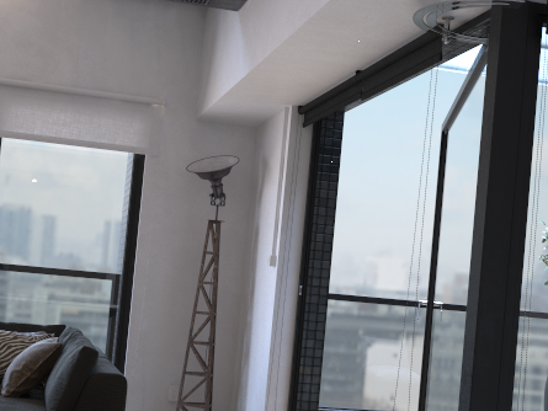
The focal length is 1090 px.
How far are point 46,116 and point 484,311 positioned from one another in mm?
3972

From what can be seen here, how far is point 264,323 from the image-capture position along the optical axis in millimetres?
6279

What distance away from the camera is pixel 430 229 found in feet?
144

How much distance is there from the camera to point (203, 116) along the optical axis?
6.87 m

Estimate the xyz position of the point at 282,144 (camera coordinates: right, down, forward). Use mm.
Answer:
(51, -345, 6236)

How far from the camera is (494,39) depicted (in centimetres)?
371

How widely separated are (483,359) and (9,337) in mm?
3173

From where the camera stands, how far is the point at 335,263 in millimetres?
44303

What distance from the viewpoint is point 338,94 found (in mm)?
5455

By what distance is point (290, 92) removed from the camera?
19.0 ft

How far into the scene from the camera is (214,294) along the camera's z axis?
6695 mm

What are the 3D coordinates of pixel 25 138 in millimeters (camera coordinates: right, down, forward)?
(-1524, -409, 6803)

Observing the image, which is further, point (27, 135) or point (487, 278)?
point (27, 135)

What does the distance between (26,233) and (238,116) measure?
1508 millimetres

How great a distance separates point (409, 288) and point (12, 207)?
37.9 metres

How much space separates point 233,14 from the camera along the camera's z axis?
6023 millimetres

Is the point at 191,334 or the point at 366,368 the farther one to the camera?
the point at 366,368

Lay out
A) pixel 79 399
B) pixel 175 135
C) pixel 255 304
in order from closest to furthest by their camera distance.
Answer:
pixel 79 399, pixel 255 304, pixel 175 135

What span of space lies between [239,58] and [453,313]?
6.07 feet

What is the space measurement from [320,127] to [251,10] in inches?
38.0

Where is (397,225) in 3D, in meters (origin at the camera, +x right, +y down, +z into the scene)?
(5.02, 0.83, 44.24)

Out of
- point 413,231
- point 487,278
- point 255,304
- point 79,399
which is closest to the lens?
point 487,278

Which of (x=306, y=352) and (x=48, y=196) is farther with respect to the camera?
(x=48, y=196)
